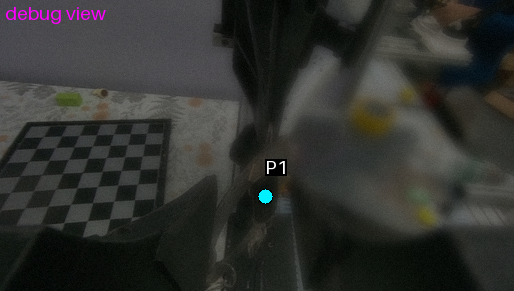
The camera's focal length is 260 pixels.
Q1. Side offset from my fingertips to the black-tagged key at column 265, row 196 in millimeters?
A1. Right: 7 mm.

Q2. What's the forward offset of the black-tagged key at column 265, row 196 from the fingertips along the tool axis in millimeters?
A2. 10 mm.

